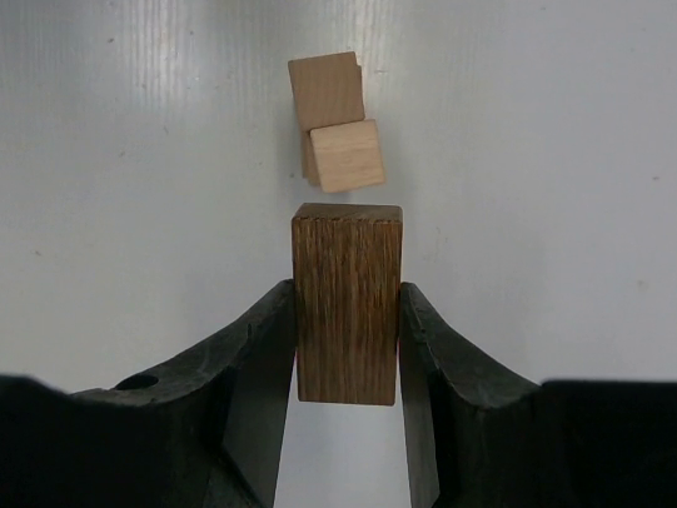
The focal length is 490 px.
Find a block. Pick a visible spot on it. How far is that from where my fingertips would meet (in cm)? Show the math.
Where the fingertips would meet: pixel (348, 291), depth ≈ 14.9 cm
Block: pixel (346, 245), depth ≈ 12.9 cm
Ahead = object depth − fingertip depth = 12.9 − 14.9 = -2.0 cm
Right of the fingertips ≈ 0.0 cm
Down from the fingertips ≈ -1.4 cm
Straight-line distance = √(ahead² + right² + down²) = √((-2.0)² + 0.0² + (-1.4)²) = 2.4 cm
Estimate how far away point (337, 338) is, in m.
0.138
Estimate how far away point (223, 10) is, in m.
0.314
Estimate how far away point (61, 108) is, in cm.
31.4
